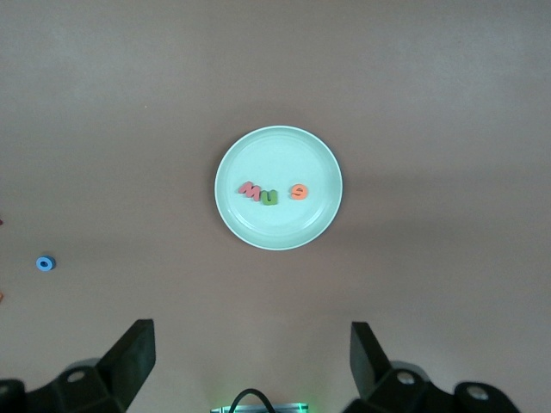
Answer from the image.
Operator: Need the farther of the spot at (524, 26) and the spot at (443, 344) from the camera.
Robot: spot at (443, 344)
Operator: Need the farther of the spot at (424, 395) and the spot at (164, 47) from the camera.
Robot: spot at (164, 47)
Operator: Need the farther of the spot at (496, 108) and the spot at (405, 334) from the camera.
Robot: spot at (405, 334)
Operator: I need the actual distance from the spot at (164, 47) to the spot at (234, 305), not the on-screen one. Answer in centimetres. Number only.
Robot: 43.0
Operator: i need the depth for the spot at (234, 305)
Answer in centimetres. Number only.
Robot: 59.6
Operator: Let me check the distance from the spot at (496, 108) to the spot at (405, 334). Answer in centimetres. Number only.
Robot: 43.0
